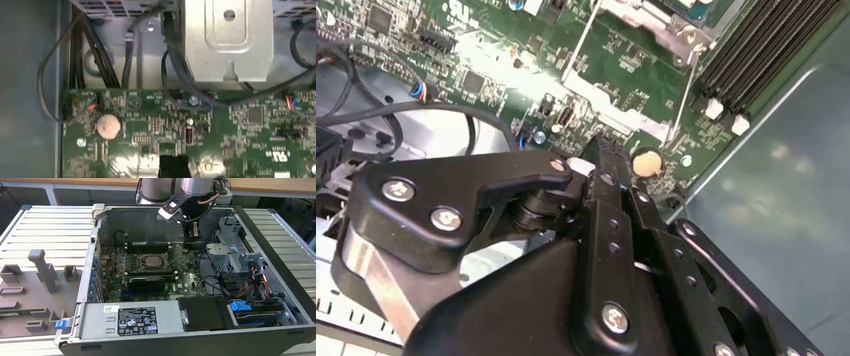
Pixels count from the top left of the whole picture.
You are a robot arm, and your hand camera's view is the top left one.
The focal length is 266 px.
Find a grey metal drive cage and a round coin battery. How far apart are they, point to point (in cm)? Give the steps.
Grey metal drive cage: pixel (229, 11), depth ≈ 14.4 cm
Round coin battery: pixel (108, 127), depth ≈ 21.6 cm
Gap in the image plane ≈ 11.3 cm
Depth gap = 21.6 - 14.4 = 7.2 cm
Total distance = √(gap in the image plane² + depth gap²) = √(11.3² + 7.2²) = 13.4 cm
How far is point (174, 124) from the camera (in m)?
0.22
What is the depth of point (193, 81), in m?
0.14
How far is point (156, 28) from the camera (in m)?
0.24
